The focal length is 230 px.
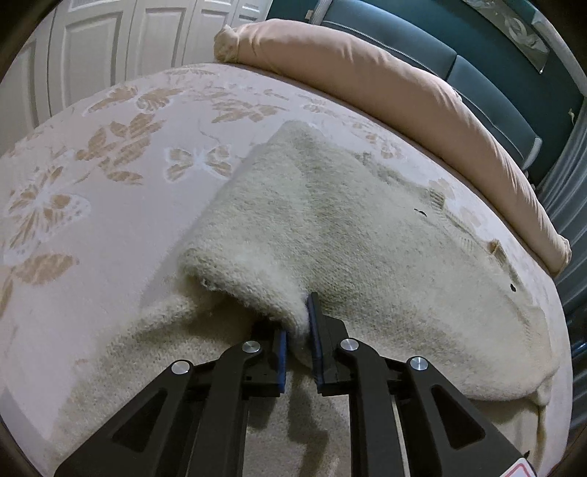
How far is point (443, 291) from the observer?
0.160 m

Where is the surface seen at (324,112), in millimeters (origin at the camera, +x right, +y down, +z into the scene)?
(53, -238, 353)

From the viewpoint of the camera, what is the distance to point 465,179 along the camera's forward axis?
1.556 ft

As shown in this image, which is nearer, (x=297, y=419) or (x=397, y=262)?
(x=297, y=419)

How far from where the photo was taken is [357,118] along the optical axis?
1.314ft

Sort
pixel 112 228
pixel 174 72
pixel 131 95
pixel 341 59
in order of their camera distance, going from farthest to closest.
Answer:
pixel 341 59 → pixel 174 72 → pixel 131 95 → pixel 112 228

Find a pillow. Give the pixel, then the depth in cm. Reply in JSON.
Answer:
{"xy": [367, 73], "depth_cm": 39.5}

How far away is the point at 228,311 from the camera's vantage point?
10.9cm

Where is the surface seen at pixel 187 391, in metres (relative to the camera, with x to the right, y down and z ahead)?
(-0.036, 0.049, 0.059)

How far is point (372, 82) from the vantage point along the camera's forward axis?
1.328 feet

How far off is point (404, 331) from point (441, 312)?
0.042m

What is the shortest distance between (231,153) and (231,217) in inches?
3.79

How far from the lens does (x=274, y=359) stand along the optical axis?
78mm

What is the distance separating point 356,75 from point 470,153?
0.354 m

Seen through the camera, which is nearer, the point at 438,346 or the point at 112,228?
the point at 112,228

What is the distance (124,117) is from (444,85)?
3.884ft

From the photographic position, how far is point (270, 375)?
0.230 feet

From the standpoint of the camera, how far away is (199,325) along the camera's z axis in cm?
10.0
